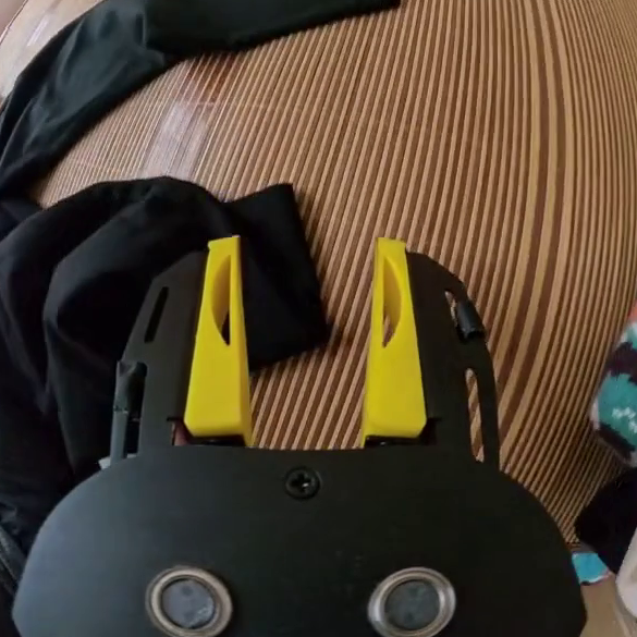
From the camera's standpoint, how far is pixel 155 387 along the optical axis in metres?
0.069

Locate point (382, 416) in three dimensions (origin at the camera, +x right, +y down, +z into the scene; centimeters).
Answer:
(1.5, 2.3, 6.9)

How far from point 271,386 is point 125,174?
249mm

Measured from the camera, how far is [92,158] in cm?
25.5

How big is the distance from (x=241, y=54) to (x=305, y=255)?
0.720ft

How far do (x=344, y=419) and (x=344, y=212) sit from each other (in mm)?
152

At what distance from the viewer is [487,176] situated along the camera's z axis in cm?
19.1

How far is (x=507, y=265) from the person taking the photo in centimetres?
19.6

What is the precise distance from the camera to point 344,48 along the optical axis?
199 millimetres

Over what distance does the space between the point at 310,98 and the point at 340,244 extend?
129 mm

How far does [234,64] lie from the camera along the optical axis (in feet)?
0.718

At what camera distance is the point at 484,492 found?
0.050m

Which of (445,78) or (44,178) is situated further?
(44,178)

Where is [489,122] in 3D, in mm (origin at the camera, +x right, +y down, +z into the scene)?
(140, -146, 185)

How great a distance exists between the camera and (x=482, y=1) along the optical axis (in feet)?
0.544

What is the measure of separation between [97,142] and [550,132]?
46.3 cm

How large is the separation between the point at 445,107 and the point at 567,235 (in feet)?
0.462

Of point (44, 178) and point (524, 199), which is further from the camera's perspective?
point (44, 178)

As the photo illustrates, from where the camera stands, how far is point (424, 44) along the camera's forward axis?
18.6cm

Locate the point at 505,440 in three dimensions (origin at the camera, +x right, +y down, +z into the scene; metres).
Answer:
(0.140, 0.099, 0.203)
